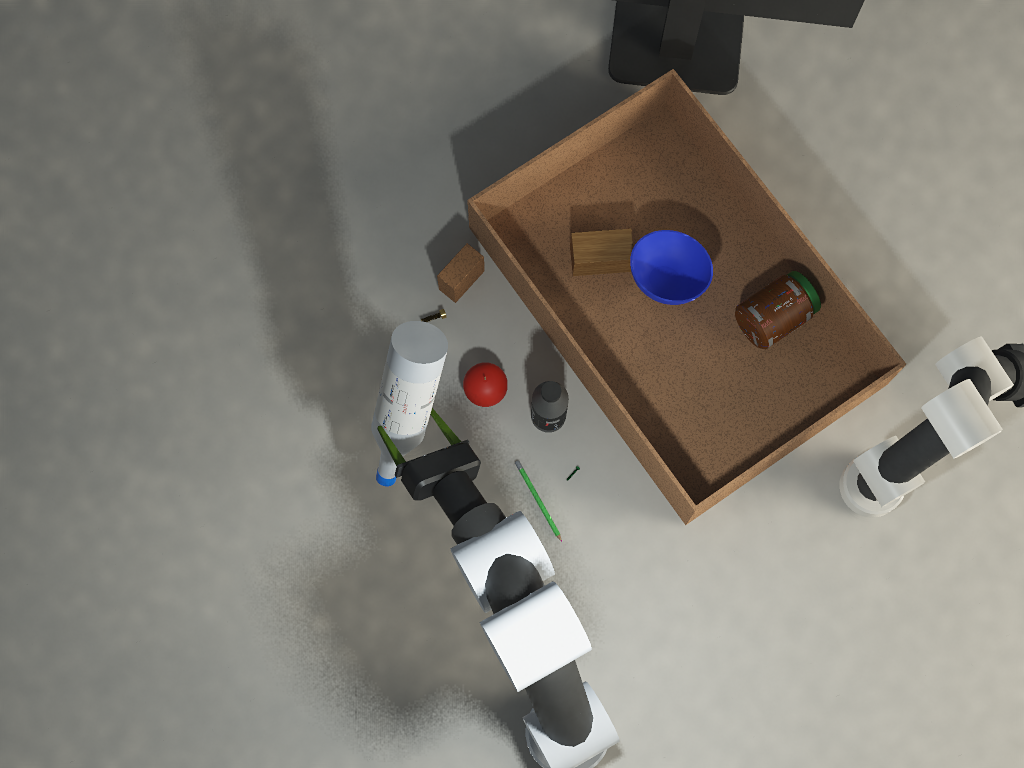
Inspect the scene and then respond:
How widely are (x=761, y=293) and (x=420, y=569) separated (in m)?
0.686

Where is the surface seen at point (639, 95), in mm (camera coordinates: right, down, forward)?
(204, -462, 2368)

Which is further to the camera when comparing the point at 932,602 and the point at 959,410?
the point at 932,602

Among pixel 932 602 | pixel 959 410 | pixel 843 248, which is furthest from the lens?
pixel 843 248

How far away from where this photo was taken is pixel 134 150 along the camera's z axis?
2466 millimetres

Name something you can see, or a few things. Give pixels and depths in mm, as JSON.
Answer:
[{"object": "pencil", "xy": [538, 500], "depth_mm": 2305}, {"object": "bowl", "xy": [671, 267], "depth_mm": 2381}]

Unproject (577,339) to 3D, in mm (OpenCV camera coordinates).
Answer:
(105, -72, 2379)

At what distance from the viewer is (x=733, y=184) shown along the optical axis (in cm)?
242.3

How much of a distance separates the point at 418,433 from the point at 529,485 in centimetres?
31.8

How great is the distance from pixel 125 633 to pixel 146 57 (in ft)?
3.182

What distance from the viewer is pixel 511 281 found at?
7.823 feet

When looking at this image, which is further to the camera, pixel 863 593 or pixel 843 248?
pixel 843 248

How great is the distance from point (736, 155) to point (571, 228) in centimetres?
29.2

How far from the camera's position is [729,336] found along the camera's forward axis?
93.75 inches

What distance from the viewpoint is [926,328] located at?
238.9cm

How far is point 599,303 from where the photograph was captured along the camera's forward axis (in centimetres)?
239.5

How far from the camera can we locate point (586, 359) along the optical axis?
2.248 metres

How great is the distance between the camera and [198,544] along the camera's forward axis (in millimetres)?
2292
